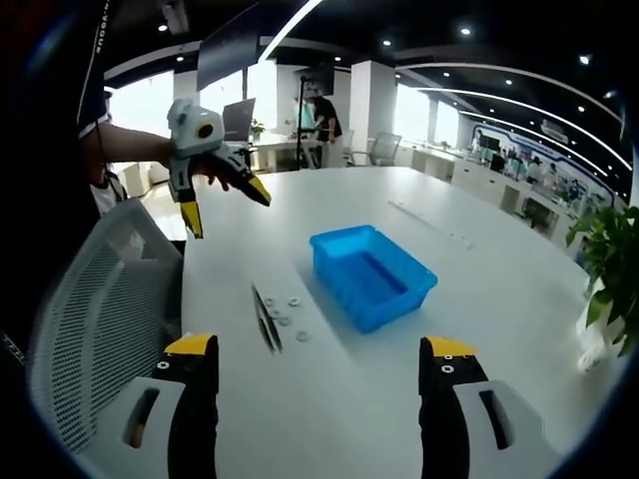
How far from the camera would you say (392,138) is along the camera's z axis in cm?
230.4

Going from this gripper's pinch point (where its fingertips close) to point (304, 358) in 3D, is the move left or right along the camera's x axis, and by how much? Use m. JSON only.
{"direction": "left", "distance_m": 0.025}

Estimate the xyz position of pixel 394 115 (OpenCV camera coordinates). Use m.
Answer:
(1.494, -2.662, 3.607)

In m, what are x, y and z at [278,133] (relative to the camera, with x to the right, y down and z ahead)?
(-0.833, -2.066, 3.505)

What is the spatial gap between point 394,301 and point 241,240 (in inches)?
12.54

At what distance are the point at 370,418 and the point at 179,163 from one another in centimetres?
38.8

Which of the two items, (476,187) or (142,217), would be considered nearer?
(142,217)

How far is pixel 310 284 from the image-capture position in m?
0.313

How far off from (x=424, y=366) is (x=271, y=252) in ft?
1.081

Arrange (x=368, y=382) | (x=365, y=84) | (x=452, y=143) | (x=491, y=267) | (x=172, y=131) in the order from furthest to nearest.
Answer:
(x=452, y=143)
(x=365, y=84)
(x=491, y=267)
(x=172, y=131)
(x=368, y=382)

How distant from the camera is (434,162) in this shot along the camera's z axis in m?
2.710

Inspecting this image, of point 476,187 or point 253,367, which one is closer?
point 253,367

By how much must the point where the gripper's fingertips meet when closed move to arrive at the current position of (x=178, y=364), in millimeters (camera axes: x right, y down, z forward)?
(-70, -7, -58)

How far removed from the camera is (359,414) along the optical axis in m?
0.153

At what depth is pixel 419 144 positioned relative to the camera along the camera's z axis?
2888 mm

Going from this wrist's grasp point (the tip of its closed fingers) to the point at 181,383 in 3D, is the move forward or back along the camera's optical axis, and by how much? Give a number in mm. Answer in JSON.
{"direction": "back", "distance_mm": 69}

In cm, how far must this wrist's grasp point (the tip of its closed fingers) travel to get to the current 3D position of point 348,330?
13.1

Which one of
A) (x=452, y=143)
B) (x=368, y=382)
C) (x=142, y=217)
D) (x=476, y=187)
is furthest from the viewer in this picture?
(x=452, y=143)

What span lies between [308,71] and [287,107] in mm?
2187

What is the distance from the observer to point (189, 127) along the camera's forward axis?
8.04 inches

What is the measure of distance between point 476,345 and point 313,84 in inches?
84.16

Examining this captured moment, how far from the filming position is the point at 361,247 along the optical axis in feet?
1.242

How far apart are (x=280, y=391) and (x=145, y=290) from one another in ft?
0.754

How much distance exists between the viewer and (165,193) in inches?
111.55

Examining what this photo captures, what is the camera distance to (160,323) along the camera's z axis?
213 mm

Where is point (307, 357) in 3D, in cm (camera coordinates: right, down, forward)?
(-1.7, 12.7, 21.0)

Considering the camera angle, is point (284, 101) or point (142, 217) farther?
point (284, 101)
